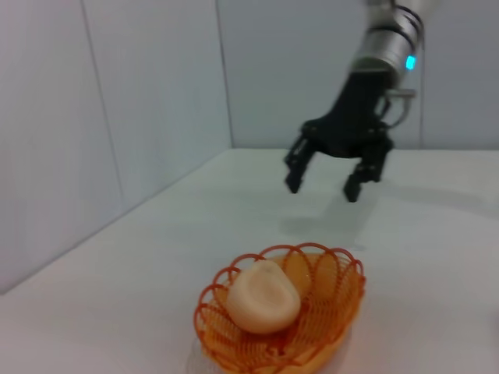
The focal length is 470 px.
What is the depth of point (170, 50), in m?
0.778
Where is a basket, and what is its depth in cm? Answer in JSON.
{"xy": [343, 308], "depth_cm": 40.7}
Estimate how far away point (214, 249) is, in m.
0.580
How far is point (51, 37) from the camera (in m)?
0.557
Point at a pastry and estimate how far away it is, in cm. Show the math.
Location: (264, 296)
Edges: (240, 272), (282, 328)
Apparent span = √((282 − 240)² + (328 − 272)²) = 70 px
Physical span ≈ 5.8 cm
Depth = focal length × physical span ÷ apparent span = 470 × 5.8 ÷ 70 = 38.9 cm
